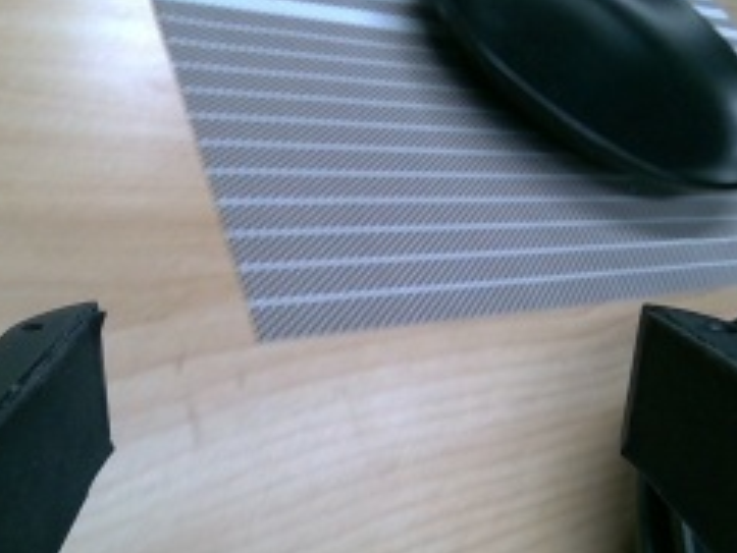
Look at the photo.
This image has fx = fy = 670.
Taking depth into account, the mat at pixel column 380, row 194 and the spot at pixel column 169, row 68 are 3.5 inches apart.
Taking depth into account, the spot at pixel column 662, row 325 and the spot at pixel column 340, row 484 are 4.2 inches apart.
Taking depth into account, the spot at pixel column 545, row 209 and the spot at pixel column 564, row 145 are 2.0 inches apart.
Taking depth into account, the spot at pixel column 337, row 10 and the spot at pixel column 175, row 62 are 3.8 inches apart.
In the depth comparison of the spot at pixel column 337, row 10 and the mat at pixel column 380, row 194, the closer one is the mat at pixel column 380, row 194.
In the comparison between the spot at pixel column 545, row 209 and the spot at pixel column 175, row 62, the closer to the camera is the spot at pixel column 175, row 62.
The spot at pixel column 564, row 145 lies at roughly 12.6 inches from the camera.
